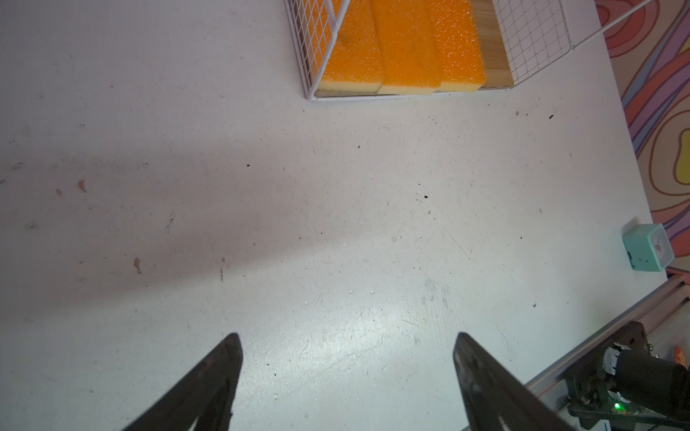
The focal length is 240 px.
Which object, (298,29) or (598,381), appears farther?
(598,381)

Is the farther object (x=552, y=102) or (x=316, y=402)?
(x=552, y=102)

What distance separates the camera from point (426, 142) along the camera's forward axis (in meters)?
0.285

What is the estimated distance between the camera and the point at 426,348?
0.832ft

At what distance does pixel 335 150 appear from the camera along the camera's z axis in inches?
9.55

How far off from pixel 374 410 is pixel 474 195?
0.247m

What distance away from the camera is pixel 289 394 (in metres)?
0.202

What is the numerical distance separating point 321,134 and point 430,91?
13.3cm

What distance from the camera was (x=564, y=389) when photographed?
319 mm

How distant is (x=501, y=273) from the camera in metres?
0.304

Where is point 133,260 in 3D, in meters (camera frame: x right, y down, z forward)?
(-0.156, 0.034, 0.176)

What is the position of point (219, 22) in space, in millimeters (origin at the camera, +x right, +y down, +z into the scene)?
(-115, -159, 216)

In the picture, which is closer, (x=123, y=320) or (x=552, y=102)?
(x=123, y=320)

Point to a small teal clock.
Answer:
(648,246)

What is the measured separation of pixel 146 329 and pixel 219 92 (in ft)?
0.601

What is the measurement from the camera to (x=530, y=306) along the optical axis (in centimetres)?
31.6

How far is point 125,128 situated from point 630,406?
0.648m

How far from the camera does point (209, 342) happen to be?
0.187m
